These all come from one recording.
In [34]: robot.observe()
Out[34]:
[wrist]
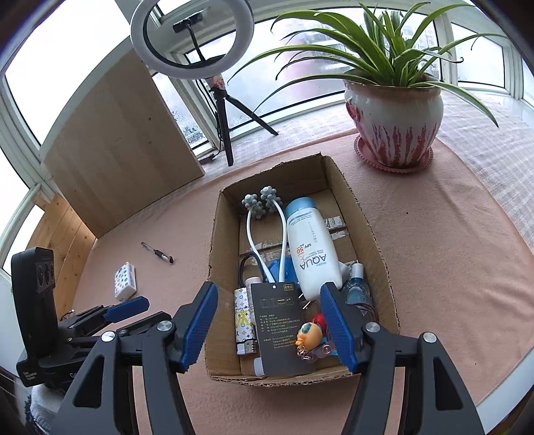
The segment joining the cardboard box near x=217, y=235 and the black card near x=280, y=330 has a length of 14 centimeters.
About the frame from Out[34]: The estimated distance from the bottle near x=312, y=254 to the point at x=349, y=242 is 7 centimeters.
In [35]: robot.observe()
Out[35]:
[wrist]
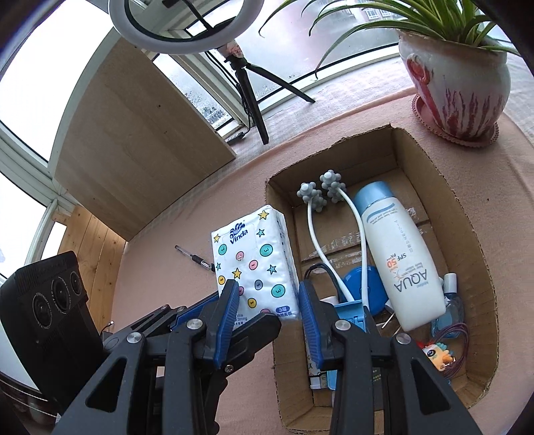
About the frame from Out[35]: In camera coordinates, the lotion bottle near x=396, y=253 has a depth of 13 centimeters.
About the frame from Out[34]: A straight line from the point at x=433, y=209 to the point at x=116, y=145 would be 69 centimeters long.
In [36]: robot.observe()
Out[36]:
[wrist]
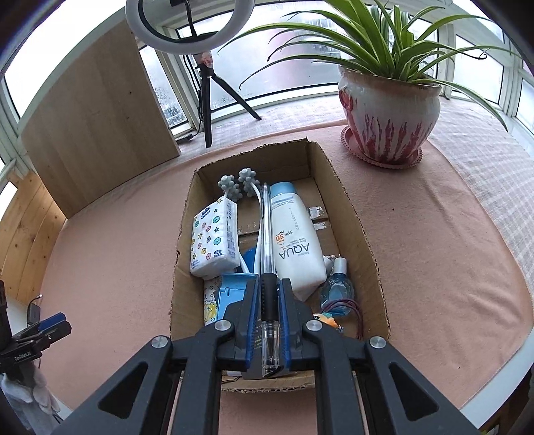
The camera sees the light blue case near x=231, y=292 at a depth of 18 centimeters.
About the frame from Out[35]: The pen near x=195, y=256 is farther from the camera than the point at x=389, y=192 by 17 centimeters.
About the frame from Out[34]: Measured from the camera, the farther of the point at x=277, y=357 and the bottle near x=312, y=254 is the bottle near x=312, y=254.
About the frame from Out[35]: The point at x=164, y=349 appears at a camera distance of 6 centimeters.
